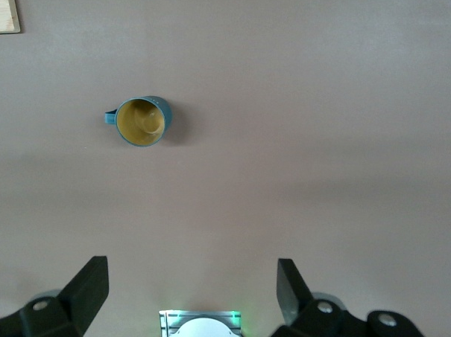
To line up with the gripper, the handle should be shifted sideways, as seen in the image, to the right.
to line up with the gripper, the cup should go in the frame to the right.
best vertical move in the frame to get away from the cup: down
